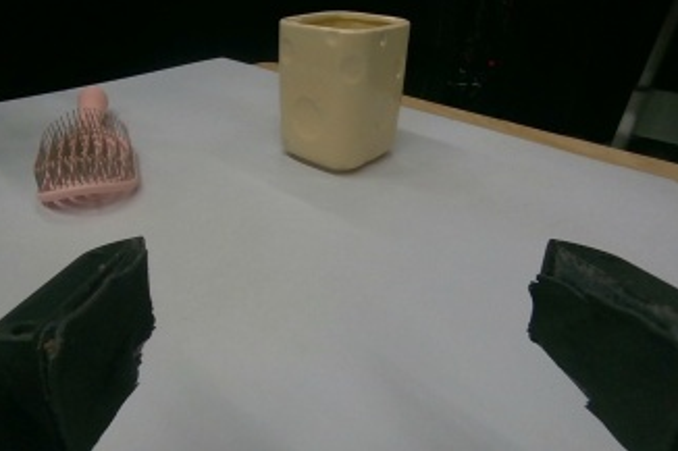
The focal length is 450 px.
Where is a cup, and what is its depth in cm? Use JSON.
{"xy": [342, 46], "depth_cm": 31.0}
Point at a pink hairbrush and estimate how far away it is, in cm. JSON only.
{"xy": [86, 161], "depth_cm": 34.0}
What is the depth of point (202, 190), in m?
0.349
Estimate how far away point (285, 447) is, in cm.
17.4
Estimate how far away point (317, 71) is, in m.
0.329
